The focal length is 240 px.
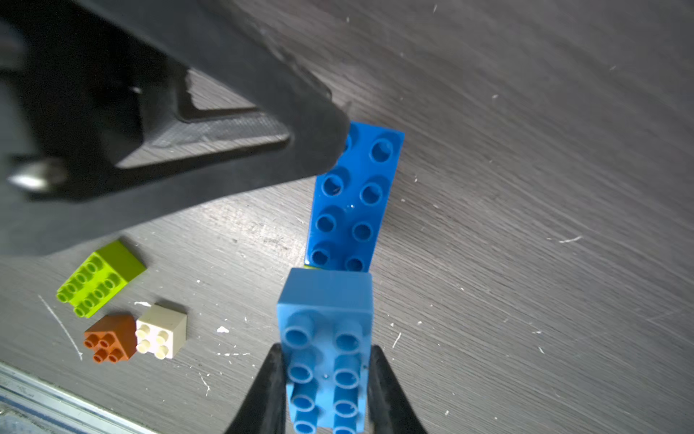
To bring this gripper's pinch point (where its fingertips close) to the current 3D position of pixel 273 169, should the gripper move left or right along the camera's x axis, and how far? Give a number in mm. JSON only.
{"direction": "left", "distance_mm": 24}

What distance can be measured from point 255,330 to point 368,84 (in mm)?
200

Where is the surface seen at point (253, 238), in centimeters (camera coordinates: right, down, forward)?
(-6.4, 1.4, 18.1)

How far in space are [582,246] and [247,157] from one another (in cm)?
20.5

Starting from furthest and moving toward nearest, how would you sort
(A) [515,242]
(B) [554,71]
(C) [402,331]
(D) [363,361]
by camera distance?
(C) [402,331], (A) [515,242], (B) [554,71], (D) [363,361]

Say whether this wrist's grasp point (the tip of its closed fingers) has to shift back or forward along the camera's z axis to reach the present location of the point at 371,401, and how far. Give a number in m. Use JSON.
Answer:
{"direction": "back", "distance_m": 0.019}

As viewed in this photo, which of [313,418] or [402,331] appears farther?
[402,331]

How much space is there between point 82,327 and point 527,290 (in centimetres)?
39.5

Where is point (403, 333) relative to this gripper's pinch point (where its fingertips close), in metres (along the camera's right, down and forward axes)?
(0.047, 0.036, 0.101)

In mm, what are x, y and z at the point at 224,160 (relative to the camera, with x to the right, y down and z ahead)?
(-31, -14, 66)

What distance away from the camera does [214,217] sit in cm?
17.9

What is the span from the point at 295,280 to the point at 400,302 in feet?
0.411

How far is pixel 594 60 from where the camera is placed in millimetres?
123

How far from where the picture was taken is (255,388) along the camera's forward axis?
0.213 feet

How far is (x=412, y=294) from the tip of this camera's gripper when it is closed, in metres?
0.101

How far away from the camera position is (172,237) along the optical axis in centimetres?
18.9

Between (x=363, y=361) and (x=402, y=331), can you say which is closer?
(x=363, y=361)

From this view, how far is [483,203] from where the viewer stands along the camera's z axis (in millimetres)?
154

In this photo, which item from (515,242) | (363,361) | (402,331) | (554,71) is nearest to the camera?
(363,361)

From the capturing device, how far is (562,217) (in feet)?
0.495

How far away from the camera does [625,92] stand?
126 mm

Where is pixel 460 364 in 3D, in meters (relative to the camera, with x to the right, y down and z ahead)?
(0.100, 0.112, 0.200)

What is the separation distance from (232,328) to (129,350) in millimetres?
96

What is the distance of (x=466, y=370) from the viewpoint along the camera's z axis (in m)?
0.201

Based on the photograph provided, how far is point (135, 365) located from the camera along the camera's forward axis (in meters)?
0.249

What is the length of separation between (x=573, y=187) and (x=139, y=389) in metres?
0.421

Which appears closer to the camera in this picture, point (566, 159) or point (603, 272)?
point (566, 159)
